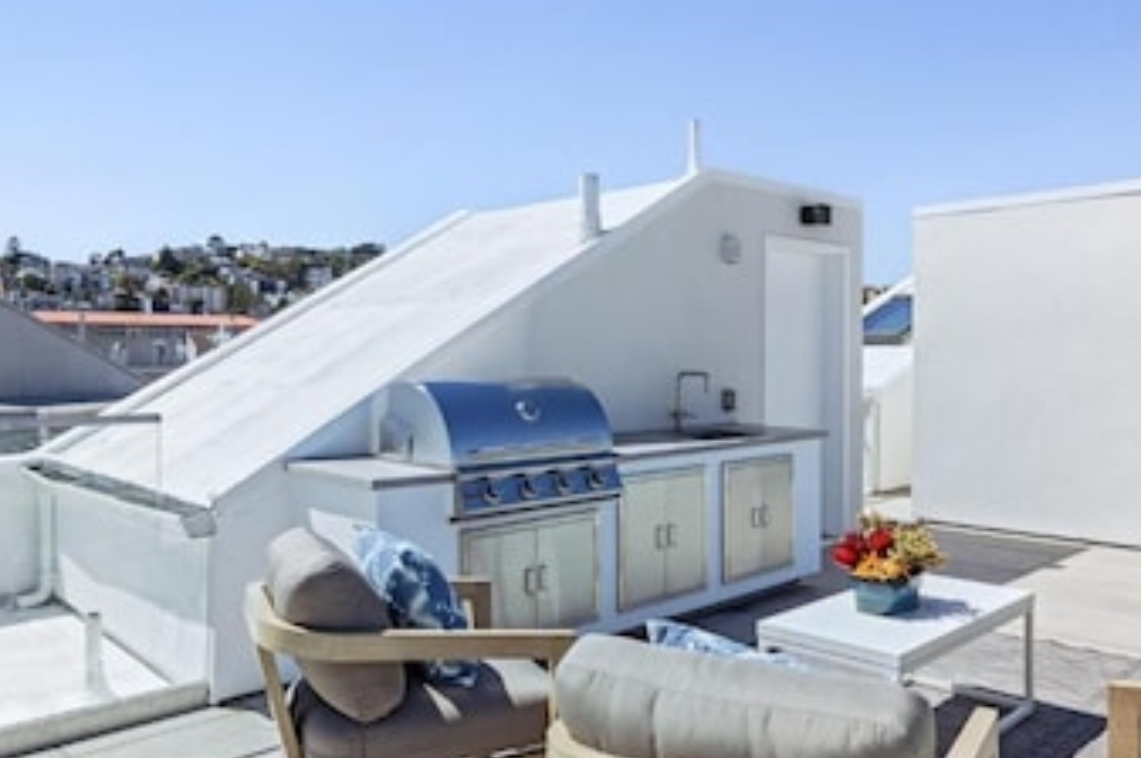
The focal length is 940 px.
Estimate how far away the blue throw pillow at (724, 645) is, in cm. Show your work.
Edge pixels: (644, 630), (805, 665)
Physical size ≈ 35.4 cm
Apparent size = sqrt((805 - 644)^2 + (665 - 630)^2) = 165 px
Depth = focal length * physical size / apparent size = 940 * 35.4 / 165 = 201.7 cm
